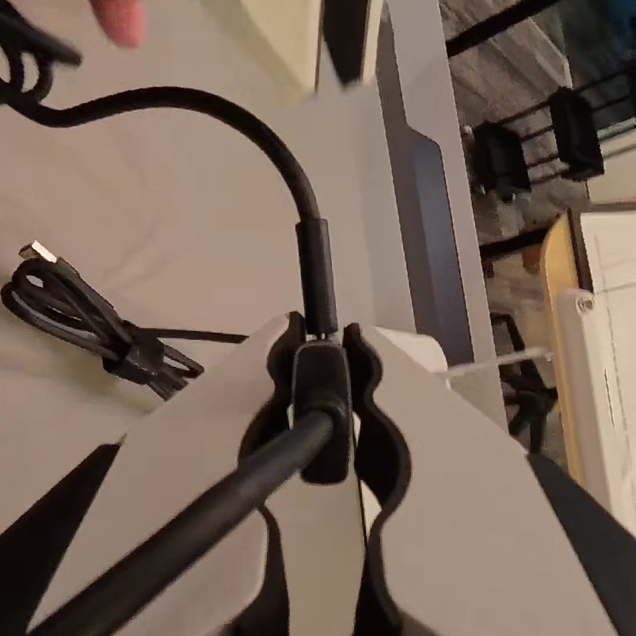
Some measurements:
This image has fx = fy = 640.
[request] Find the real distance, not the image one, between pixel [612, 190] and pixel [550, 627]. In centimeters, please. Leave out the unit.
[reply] 439.8
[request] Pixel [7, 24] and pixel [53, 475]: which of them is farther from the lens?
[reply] pixel [53, 475]
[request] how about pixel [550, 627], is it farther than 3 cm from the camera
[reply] Yes.
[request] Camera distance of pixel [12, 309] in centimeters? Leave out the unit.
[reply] 29.3
